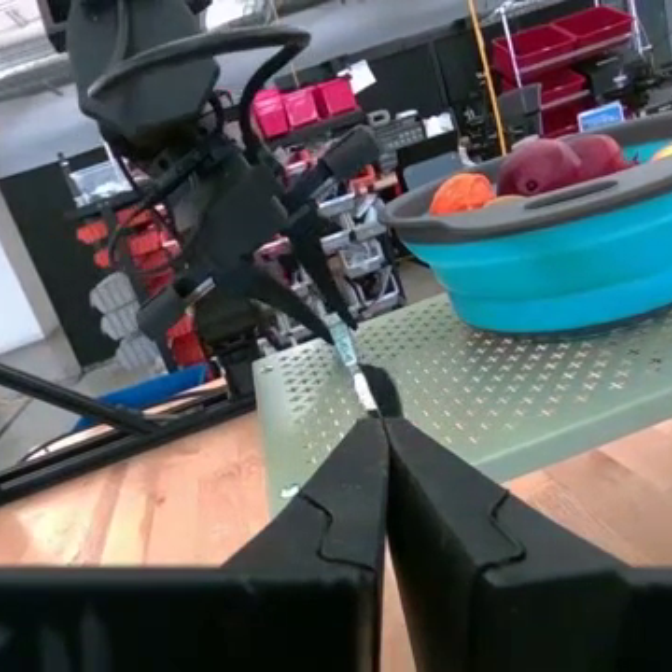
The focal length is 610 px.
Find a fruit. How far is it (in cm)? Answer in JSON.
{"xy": [544, 167], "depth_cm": 31.6}
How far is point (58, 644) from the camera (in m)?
0.036
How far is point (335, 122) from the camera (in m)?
2.303
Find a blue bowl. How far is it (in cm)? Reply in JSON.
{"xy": [568, 260], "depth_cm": 26.1}
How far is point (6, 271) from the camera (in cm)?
489.9
